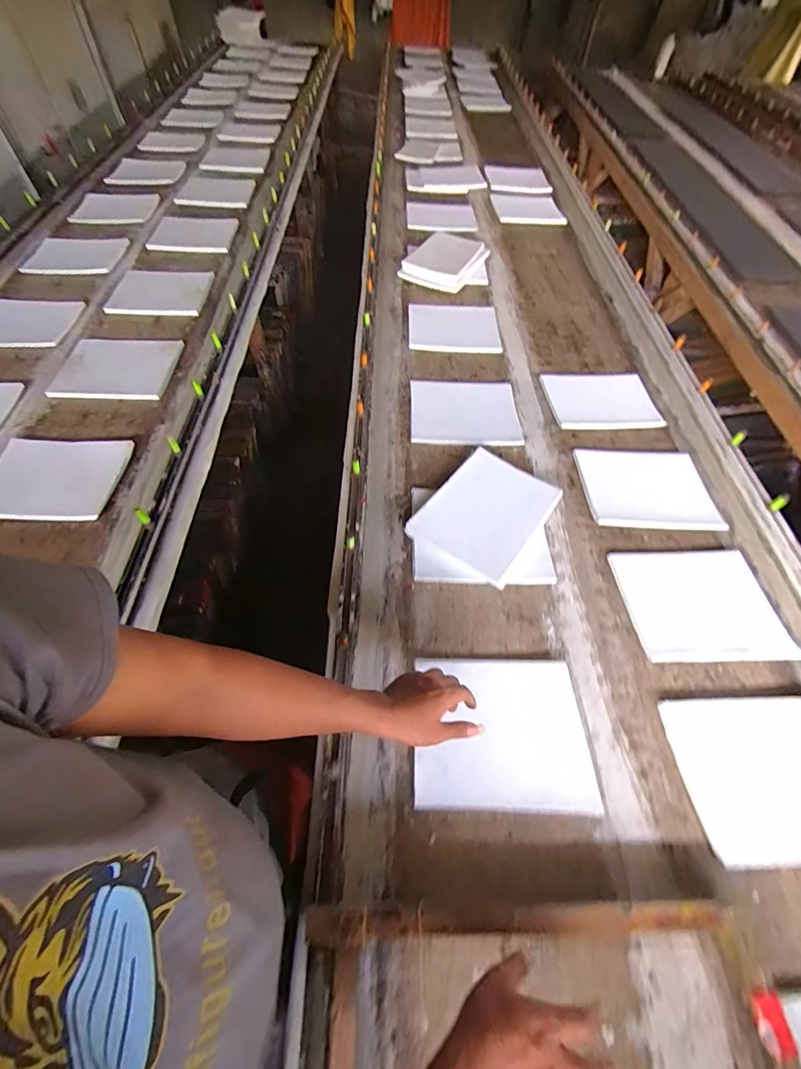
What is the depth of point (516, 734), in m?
0.62
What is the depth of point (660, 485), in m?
0.93
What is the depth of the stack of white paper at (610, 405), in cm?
109.4
